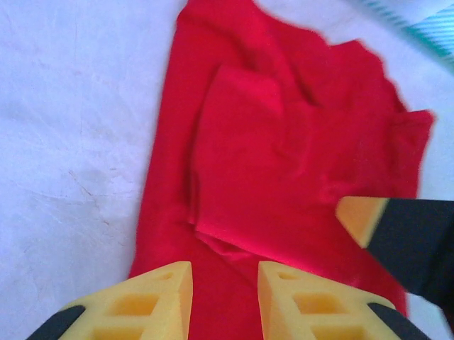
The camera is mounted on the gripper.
### Is the gripper lined up with the red cloth seen at 281,123 to within 0.03 m? Answer yes or no.
no

### How far should I advance the hand so its fingertips are level with the red cloth seen at 281,123? Reply in plain English.
About 0.124 m along the axis.

